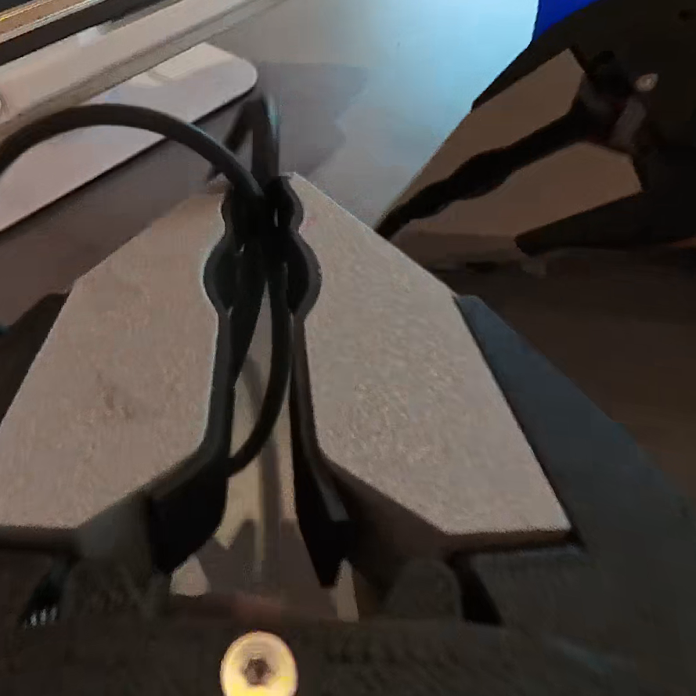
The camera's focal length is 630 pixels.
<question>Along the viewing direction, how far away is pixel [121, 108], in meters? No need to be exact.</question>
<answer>About 0.11 m.</answer>
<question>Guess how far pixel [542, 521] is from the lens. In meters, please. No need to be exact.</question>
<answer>About 0.07 m.</answer>
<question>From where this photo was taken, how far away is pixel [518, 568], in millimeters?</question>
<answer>About 69 mm.</answer>
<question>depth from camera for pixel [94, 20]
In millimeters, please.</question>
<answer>About 195 mm.</answer>
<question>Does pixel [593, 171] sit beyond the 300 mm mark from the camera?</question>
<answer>No.</answer>
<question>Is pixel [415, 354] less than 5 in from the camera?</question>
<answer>Yes.</answer>
